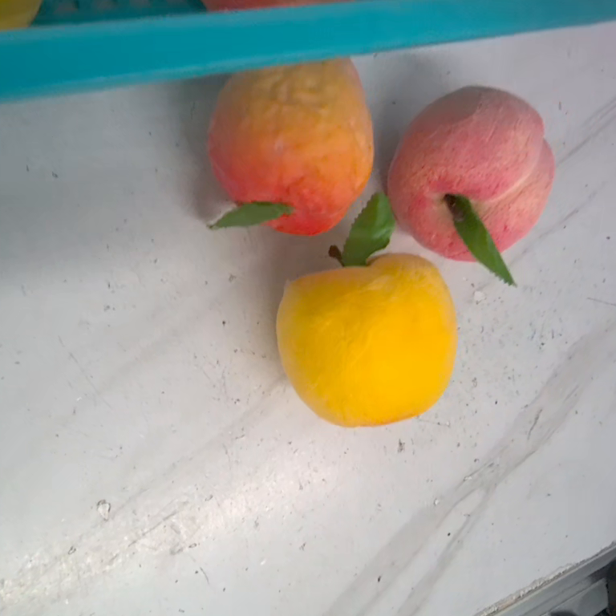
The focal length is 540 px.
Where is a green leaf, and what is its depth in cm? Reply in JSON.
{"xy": [469, 226], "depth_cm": 23.7}
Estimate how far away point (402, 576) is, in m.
0.304
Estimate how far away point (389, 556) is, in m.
0.300
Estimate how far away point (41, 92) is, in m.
0.121
